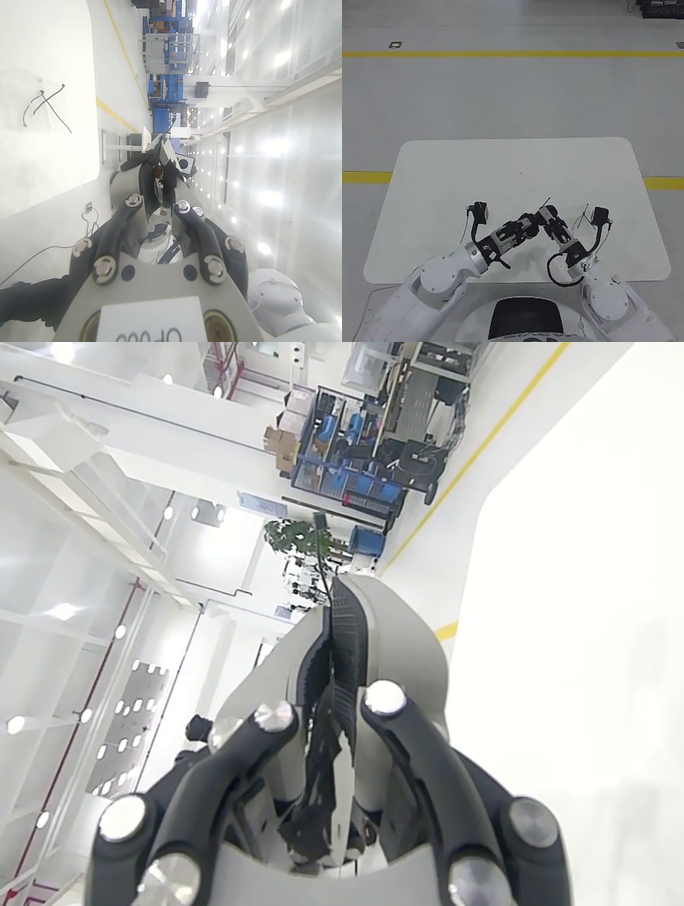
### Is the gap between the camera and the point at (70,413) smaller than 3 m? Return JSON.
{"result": false}

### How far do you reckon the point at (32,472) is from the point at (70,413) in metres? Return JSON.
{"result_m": 1.06}

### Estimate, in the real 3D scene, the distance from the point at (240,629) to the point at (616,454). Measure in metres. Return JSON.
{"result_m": 7.64}

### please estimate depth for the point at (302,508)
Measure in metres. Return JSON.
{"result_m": 5.40}

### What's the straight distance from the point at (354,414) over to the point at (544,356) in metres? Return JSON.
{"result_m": 2.51}

